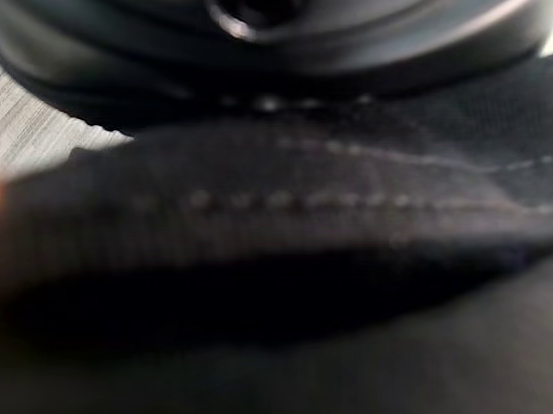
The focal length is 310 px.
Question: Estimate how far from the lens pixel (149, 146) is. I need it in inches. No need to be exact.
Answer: Approximately 2 inches

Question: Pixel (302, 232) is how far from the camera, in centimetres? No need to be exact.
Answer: Approximately 4 centimetres

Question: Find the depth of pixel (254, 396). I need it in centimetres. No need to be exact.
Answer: Approximately 3 centimetres

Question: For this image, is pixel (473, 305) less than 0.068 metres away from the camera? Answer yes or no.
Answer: Yes

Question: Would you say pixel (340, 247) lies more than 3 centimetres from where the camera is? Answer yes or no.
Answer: Yes

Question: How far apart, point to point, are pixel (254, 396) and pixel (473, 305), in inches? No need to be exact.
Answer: Approximately 1 inch

